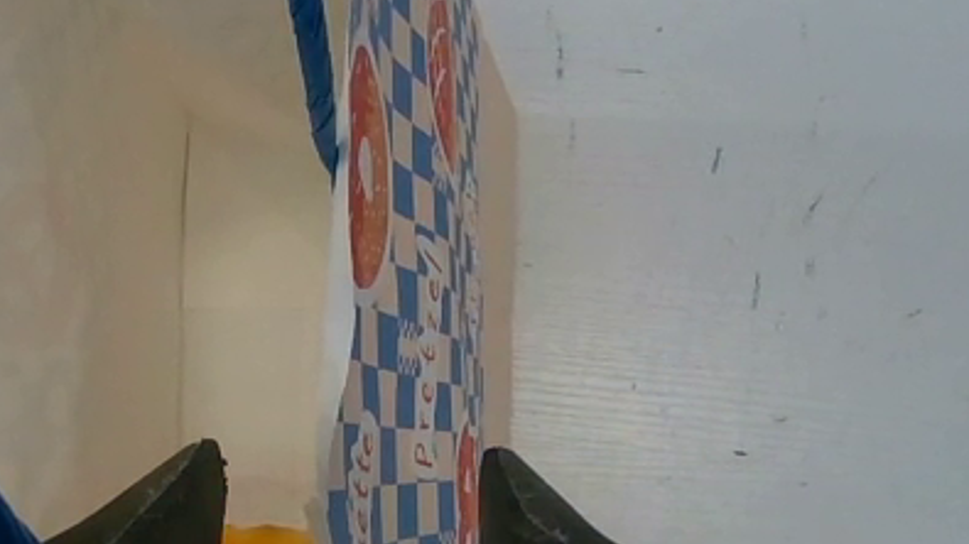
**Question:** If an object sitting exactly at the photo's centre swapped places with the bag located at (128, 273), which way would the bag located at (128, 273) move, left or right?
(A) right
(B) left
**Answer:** (A) right

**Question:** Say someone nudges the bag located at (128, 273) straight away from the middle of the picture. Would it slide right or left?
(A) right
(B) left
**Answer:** (B) left

